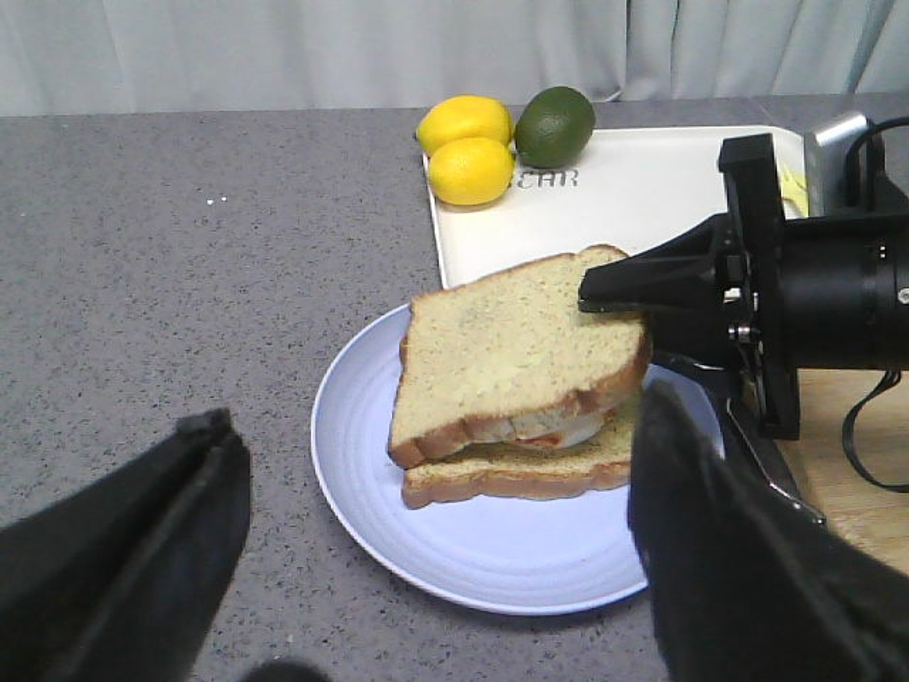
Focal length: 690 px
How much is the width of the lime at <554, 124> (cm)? 6.5 centimeters.
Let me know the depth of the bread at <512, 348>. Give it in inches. 14.4 inches.
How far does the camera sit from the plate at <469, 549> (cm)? 35.3 centimeters.
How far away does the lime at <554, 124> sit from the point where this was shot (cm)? 61.4 centimeters.
